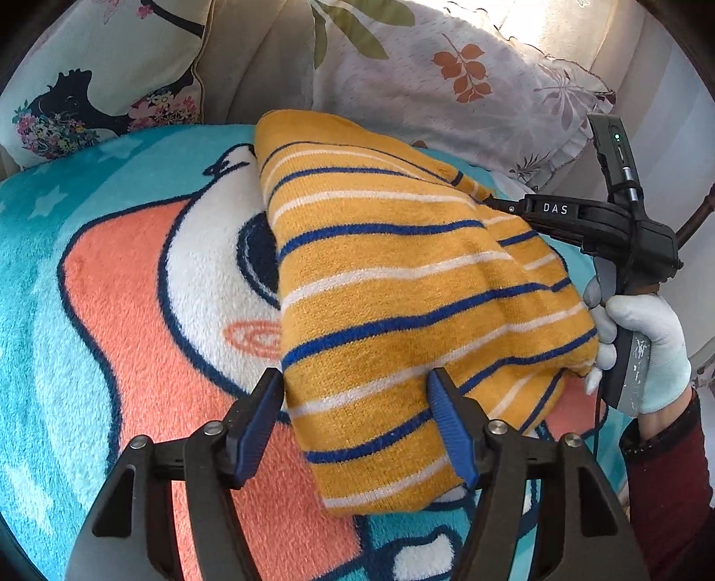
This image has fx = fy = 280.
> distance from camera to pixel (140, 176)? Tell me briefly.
From where the picture was taken, pixel (140, 176) is about 172 mm away.
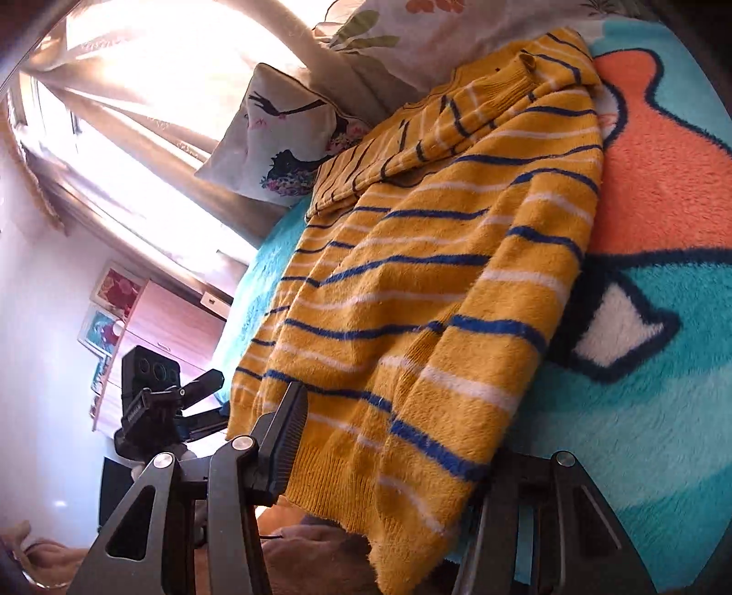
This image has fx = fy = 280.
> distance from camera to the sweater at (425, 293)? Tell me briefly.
From where the picture was taken, the sweater at (425, 293) is about 116 mm away.
